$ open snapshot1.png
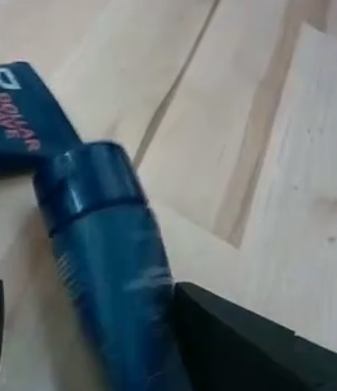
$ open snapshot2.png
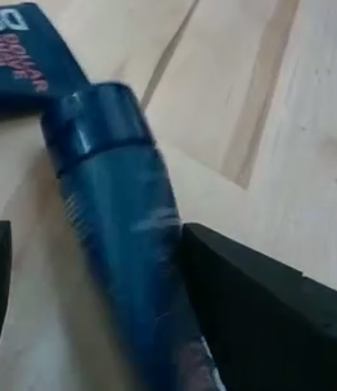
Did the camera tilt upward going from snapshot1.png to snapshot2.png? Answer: No.
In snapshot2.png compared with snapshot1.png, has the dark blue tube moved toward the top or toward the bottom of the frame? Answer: Toward the top.
